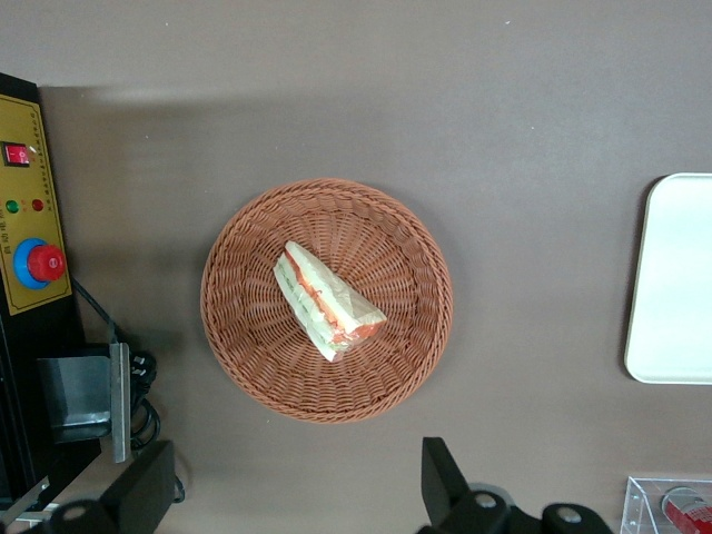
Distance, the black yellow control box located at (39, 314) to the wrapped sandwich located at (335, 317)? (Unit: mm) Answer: 346 millimeters.
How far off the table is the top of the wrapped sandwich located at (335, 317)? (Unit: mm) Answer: 130 millimeters.
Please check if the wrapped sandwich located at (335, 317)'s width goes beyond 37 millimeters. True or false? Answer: True.
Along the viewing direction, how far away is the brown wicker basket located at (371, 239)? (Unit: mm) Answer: 525 millimeters.
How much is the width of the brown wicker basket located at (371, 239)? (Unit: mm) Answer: 290 millimeters.
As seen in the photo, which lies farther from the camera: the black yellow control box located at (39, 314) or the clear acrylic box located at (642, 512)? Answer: The clear acrylic box.
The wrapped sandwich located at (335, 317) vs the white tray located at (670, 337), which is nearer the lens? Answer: The wrapped sandwich.
